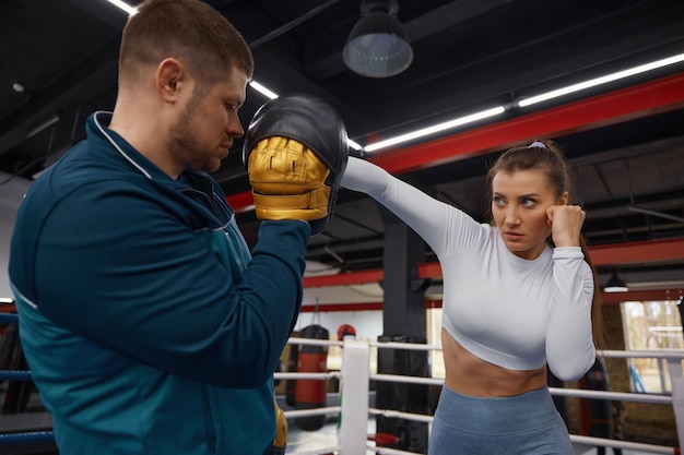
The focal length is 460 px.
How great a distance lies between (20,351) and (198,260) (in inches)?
248

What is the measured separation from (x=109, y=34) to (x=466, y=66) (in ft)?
11.1

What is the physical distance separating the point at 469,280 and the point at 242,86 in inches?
37.5

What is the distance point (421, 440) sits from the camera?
5.59 meters

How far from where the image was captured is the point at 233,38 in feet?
2.60

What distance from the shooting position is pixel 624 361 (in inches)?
400

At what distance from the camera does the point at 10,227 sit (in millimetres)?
6879

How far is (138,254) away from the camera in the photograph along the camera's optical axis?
23.0 inches

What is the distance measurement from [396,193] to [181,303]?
0.92 m

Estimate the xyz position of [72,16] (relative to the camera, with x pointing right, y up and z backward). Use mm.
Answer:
(-2363, 1850, -4016)

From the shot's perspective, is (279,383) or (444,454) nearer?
(444,454)

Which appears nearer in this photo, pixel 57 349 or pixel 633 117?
pixel 57 349

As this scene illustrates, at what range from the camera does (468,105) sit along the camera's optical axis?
4.61 metres

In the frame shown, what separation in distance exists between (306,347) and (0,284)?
16.6 feet

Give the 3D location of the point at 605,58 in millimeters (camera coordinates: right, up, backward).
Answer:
(2168, 1392, -3762)

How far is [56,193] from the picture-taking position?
0.60 meters

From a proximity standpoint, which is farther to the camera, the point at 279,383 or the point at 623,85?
the point at 279,383

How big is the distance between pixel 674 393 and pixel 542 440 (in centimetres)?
110

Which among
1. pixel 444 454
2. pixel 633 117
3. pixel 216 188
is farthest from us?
pixel 633 117

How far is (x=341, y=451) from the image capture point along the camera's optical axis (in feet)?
8.52

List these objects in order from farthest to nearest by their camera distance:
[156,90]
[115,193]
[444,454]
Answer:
[444,454] → [156,90] → [115,193]

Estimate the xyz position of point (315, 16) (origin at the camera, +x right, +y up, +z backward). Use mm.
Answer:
(-237, 1864, -4047)

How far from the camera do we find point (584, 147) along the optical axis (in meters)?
5.33
